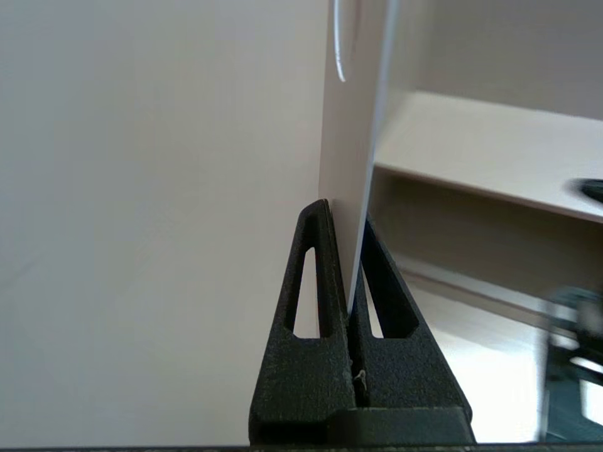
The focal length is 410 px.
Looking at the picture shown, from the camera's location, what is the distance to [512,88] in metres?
1.133

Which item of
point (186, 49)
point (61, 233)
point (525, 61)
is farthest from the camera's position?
point (525, 61)

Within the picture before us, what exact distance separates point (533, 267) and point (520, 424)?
0.441m

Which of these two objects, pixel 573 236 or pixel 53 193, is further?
pixel 573 236

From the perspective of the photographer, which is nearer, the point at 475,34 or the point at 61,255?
the point at 61,255

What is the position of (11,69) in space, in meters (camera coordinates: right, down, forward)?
(-0.168, -0.090, 0.235)

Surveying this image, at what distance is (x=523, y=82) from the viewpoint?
110.5 cm

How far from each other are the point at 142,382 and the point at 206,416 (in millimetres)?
182

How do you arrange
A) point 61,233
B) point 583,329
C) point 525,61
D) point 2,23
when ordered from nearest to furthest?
point 2,23 → point 61,233 → point 583,329 → point 525,61

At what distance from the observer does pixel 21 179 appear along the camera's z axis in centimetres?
25.4

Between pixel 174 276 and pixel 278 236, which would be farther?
pixel 278 236

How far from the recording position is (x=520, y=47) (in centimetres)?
106.1

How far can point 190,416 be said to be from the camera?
507 millimetres

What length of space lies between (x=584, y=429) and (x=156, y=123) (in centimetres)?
51.0

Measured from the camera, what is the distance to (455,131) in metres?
1.115

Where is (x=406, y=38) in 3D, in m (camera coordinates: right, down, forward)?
(0.254, -0.452, 0.996)

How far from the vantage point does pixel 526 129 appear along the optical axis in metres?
1.080

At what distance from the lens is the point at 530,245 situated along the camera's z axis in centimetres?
120.8

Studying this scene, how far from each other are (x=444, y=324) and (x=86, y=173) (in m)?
1.009

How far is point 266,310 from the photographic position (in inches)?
26.40

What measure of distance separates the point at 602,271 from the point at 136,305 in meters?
1.222

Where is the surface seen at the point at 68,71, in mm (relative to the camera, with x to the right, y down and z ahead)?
(-153, -102, 269)

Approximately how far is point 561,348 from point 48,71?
562mm
